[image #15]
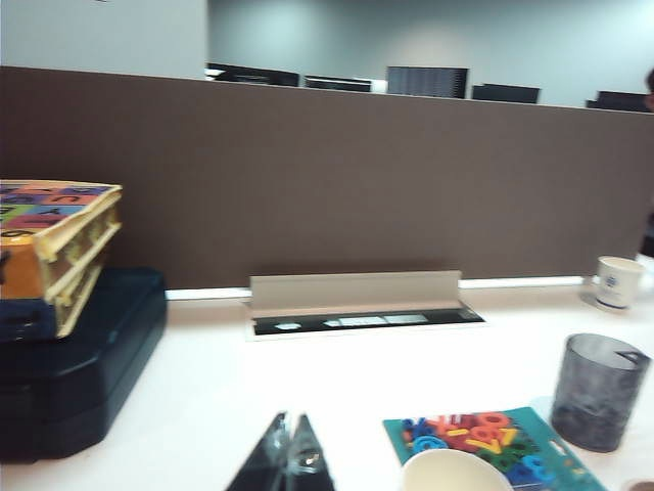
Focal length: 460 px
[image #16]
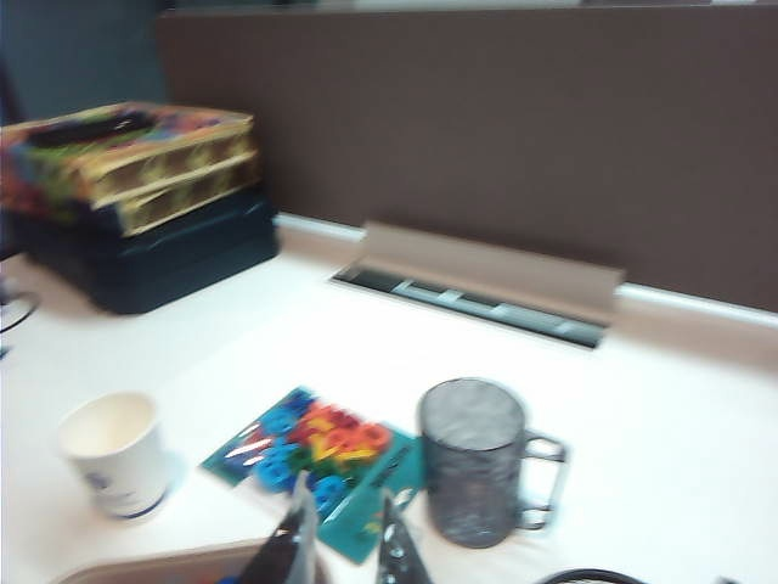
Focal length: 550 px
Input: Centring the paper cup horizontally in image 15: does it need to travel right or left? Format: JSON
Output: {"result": "left"}
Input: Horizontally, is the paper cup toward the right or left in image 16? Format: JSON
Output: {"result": "left"}
